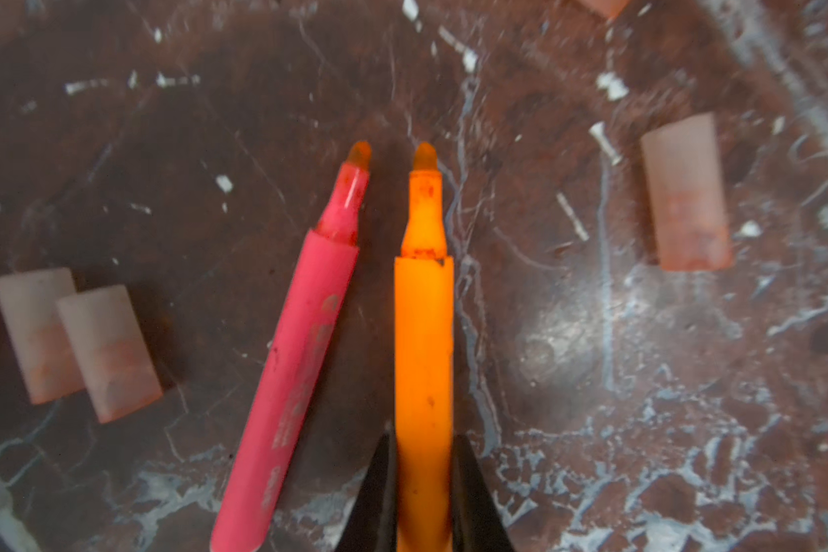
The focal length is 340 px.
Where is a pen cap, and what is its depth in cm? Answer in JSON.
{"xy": [27, 292], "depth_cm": 9.9}
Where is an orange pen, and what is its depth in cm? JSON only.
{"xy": [425, 265], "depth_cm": 8.2}
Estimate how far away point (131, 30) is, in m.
0.101
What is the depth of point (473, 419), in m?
0.106
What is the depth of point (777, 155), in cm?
9.5
